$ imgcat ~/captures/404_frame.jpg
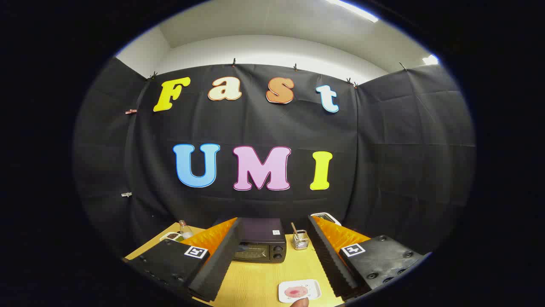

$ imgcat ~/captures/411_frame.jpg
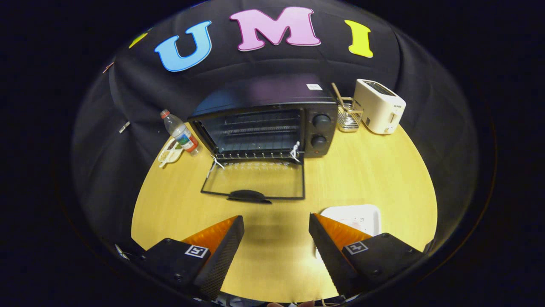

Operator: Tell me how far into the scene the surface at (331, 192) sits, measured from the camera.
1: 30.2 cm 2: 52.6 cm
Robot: 1
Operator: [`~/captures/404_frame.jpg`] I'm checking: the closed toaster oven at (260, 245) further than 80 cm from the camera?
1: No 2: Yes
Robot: 1
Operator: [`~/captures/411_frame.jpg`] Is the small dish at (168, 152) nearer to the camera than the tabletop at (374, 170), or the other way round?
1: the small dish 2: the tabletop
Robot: 2
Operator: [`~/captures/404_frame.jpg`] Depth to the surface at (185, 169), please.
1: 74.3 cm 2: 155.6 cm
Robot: 1
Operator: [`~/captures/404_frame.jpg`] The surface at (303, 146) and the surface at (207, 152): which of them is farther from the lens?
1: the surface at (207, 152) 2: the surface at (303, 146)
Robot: 2
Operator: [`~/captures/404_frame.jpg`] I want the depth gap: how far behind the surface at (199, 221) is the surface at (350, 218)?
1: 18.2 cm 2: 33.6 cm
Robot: 1
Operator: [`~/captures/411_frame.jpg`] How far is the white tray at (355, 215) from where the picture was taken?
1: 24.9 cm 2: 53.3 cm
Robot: 1
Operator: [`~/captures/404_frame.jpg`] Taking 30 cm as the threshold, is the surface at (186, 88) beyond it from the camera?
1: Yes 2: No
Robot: 1
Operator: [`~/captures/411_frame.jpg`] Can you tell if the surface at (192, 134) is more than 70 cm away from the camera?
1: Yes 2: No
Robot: 2
